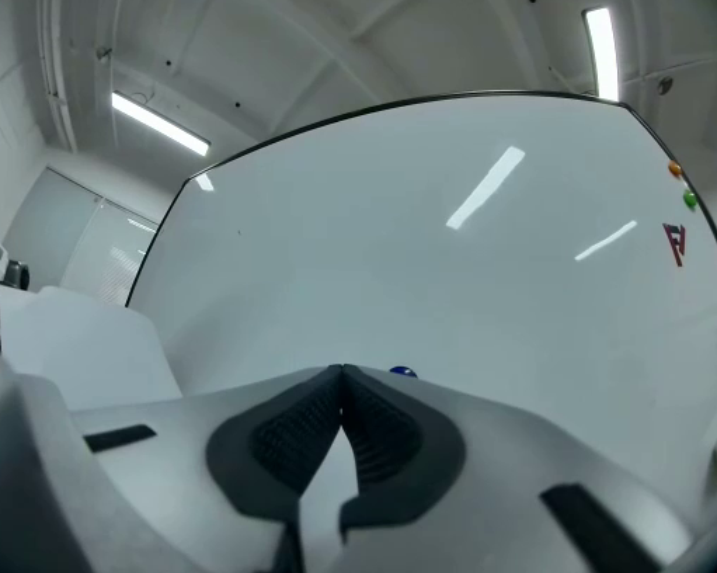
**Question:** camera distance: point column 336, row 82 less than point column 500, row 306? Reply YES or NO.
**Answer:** NO.

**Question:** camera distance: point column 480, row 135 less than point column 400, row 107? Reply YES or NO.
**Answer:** YES.

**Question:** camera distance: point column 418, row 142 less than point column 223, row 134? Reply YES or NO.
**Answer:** YES.

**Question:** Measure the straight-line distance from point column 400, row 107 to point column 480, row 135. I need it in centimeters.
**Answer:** 17.2

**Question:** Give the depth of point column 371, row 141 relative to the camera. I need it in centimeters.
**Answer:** 29.7

